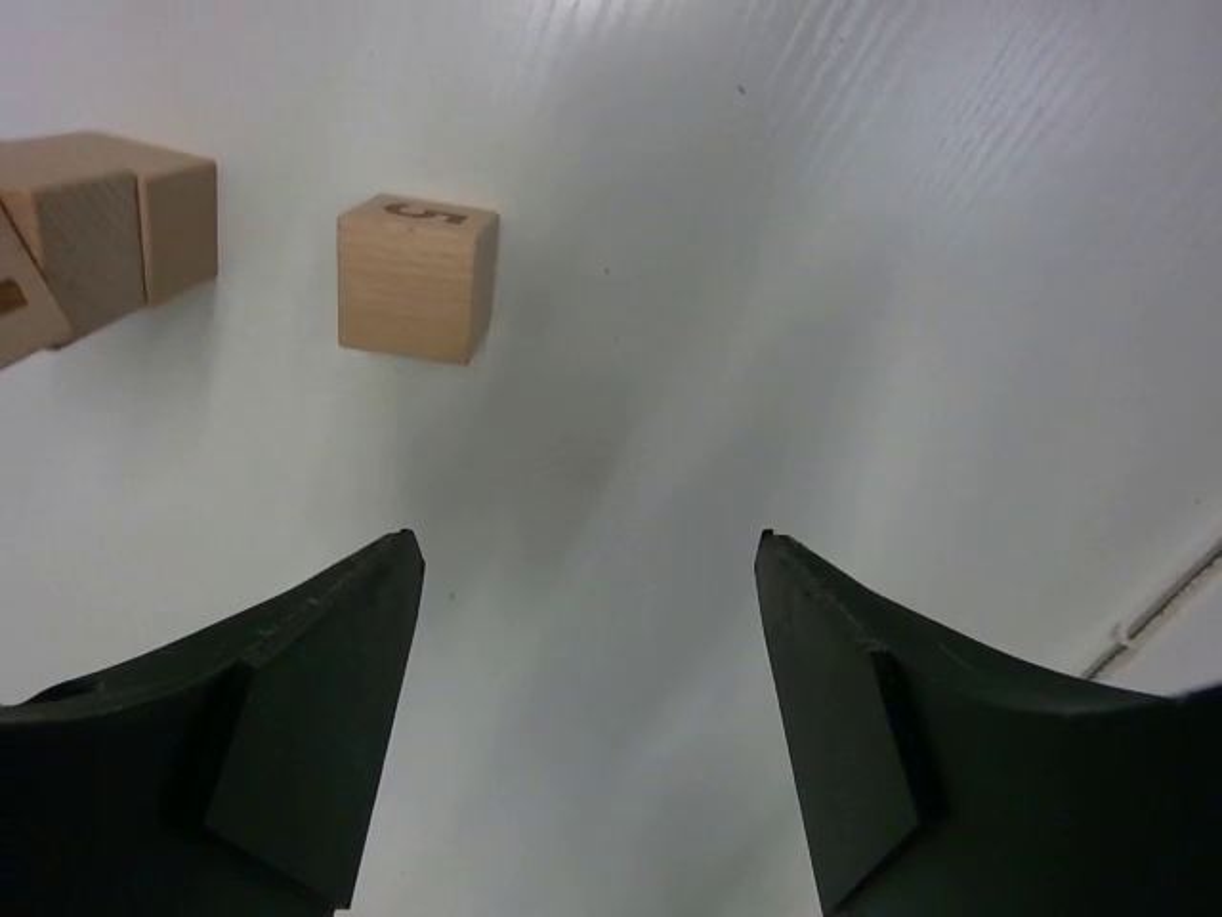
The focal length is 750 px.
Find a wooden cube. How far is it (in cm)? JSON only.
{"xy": [417, 258], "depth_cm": 15.9}
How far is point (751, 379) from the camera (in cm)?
20.0
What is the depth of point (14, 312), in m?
0.127
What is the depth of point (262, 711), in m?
0.086
